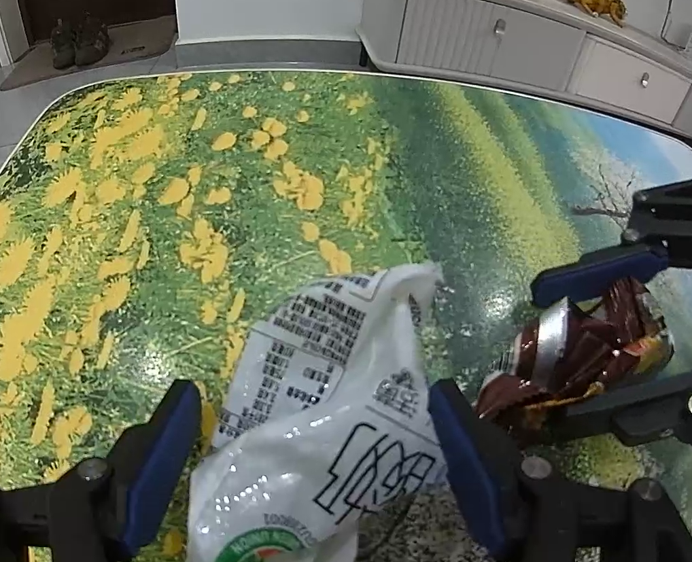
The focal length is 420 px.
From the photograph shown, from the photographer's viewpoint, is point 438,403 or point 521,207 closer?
point 438,403

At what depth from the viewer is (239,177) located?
0.189m

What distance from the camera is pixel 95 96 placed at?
230 mm

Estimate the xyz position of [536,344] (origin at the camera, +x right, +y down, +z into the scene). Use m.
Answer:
(0.063, 0.021, 0.127)

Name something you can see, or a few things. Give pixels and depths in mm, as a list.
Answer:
- chip bag (580, 361): 117 mm
- TV cabinet (525, 34): 951 mm

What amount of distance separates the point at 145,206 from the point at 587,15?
1.429 metres

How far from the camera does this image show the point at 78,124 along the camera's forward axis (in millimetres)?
210

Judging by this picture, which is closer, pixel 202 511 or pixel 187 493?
pixel 202 511

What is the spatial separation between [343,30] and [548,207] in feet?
4.166

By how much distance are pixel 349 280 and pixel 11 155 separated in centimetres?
23.3

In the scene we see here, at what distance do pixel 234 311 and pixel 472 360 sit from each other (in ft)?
0.288

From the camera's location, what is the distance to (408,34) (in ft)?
3.105

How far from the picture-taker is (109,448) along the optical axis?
0.110 metres

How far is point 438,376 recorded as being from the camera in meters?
0.140

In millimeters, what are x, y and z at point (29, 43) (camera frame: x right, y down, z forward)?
(-1574, -1213, 1393)

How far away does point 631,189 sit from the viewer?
0.754 feet

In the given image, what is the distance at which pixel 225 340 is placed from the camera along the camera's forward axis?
13.9 cm

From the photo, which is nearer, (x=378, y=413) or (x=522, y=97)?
(x=378, y=413)
